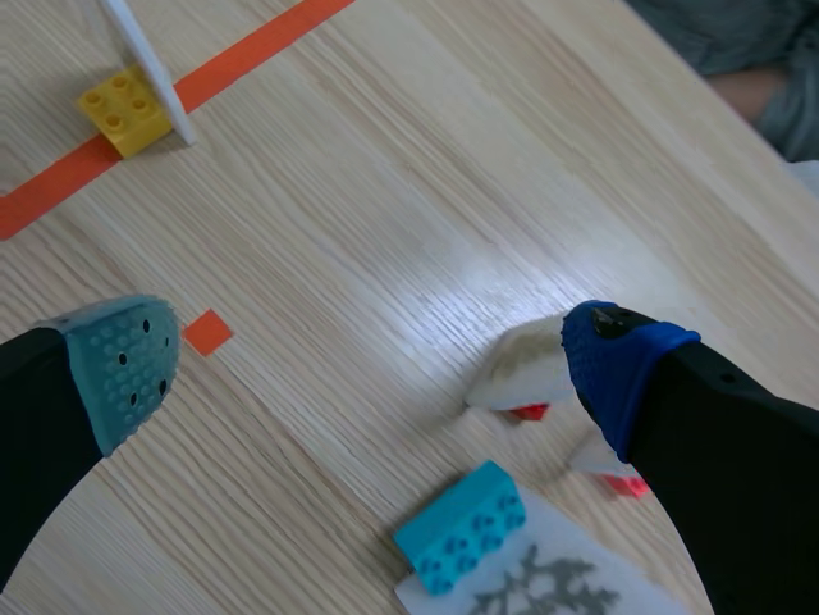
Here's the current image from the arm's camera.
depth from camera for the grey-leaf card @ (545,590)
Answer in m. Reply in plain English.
The picture puts the grey-leaf card @ (545,590) at a depth of 0.232 meters.

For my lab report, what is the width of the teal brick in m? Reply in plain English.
The teal brick has a width of 0.037 meters.

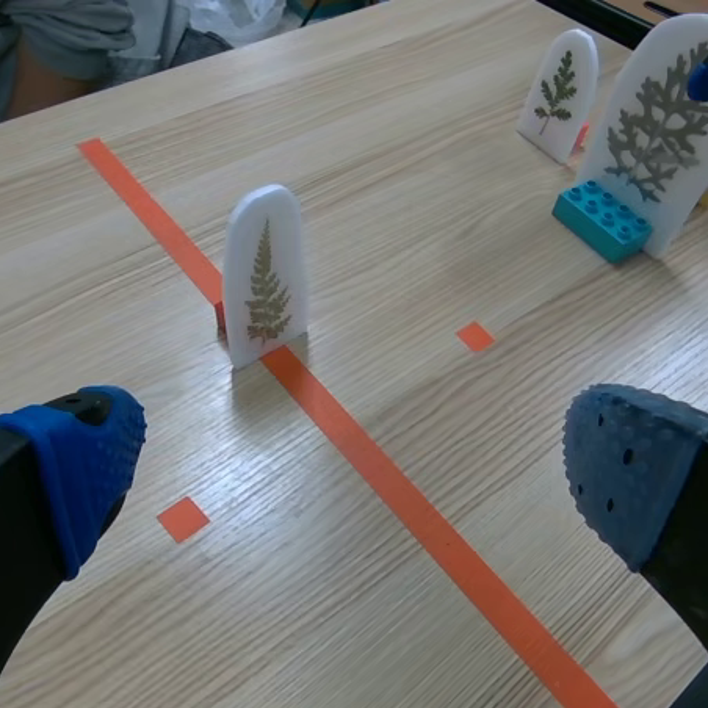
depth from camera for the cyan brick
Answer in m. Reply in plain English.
The picture puts the cyan brick at a depth of 0.444 meters.

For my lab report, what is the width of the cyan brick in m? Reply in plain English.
The cyan brick has a width of 0.041 meters.

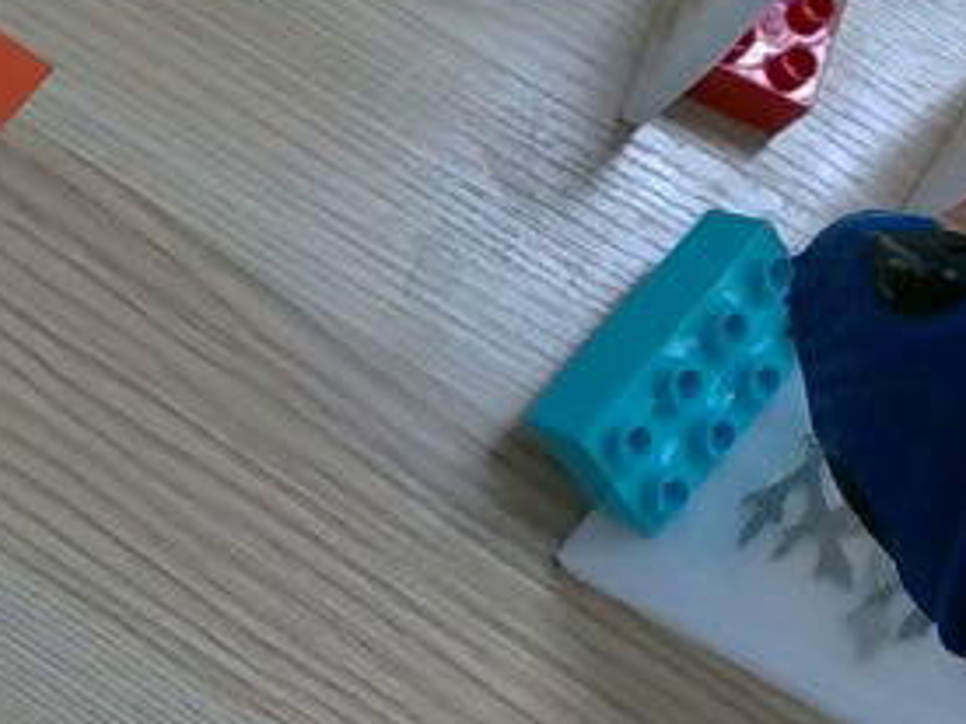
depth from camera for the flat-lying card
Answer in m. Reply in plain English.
The picture puts the flat-lying card at a depth of 0.263 meters.

